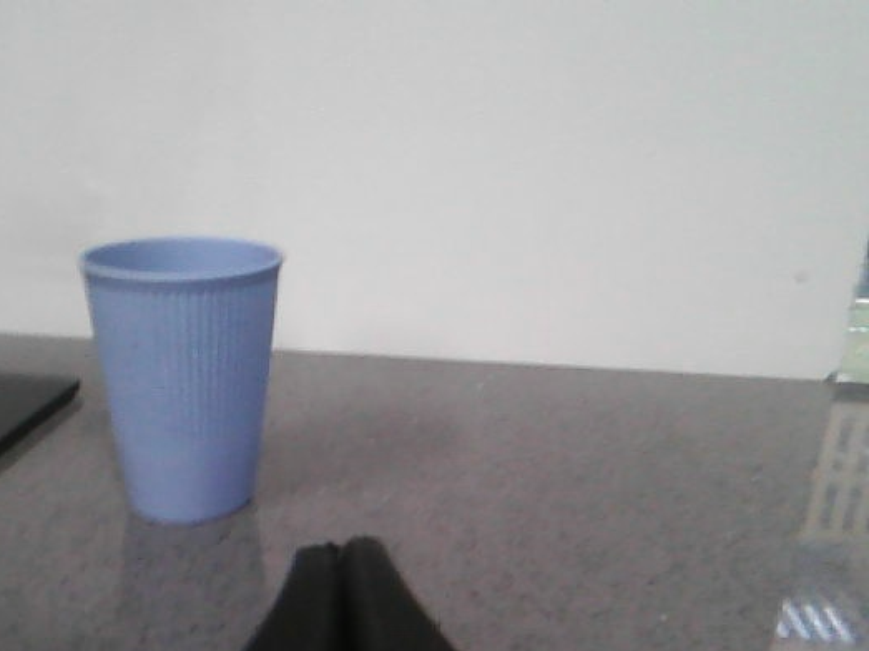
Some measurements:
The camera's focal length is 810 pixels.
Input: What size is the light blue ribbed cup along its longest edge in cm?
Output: 13.0cm
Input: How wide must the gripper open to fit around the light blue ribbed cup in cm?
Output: 6.5cm
